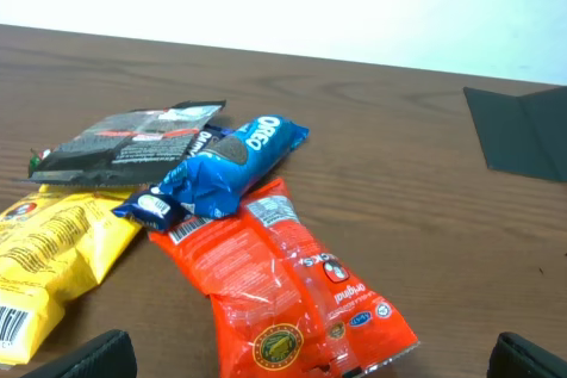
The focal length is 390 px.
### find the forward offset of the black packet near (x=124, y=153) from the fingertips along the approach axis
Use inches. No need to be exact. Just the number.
8

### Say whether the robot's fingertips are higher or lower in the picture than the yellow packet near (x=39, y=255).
lower

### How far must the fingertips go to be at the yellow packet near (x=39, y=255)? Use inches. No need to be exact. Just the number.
8

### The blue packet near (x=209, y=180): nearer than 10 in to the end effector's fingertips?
yes

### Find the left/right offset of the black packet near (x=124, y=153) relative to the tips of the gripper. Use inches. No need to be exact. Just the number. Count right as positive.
-5

